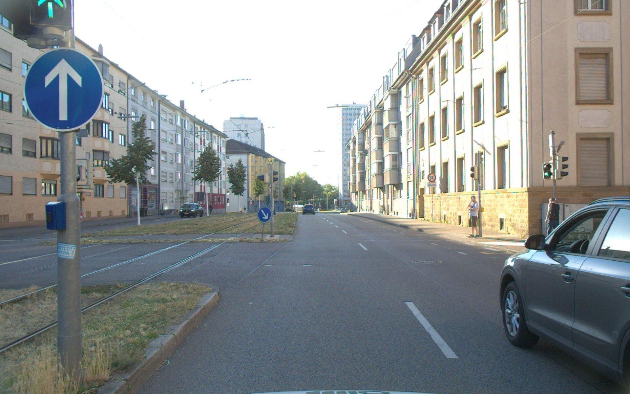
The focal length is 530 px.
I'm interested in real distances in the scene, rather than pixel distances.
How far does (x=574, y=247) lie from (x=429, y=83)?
1373 inches

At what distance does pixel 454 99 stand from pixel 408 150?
14158 millimetres

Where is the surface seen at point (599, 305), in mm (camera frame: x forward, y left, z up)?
(4055, -2140, -816)

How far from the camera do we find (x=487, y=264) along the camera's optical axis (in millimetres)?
12867

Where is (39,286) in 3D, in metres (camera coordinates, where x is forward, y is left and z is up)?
(9.12, 4.83, -1.51)

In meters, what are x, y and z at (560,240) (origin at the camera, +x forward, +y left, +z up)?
(5.08, -2.31, -0.43)

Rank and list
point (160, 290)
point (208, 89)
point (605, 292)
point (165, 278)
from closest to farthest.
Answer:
1. point (605, 292)
2. point (160, 290)
3. point (165, 278)
4. point (208, 89)

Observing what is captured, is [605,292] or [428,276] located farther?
[428,276]

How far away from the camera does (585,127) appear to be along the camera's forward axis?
21986 mm

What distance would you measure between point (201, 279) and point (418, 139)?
3397 cm

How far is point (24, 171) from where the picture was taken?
38791 millimetres

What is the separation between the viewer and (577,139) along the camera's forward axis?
72.2ft

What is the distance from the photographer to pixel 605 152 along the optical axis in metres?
22.2

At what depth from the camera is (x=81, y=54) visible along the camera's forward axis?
3890 millimetres

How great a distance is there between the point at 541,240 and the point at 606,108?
770 inches

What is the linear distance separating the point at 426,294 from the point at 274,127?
81.7 ft

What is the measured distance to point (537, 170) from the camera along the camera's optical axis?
22.0 metres

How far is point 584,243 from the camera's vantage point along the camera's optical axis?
518 centimetres

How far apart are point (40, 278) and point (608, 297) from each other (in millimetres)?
10097

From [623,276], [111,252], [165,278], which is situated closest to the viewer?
[623,276]

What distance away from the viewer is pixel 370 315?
285 inches

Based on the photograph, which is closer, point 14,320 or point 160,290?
point 14,320

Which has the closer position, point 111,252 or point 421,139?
point 111,252
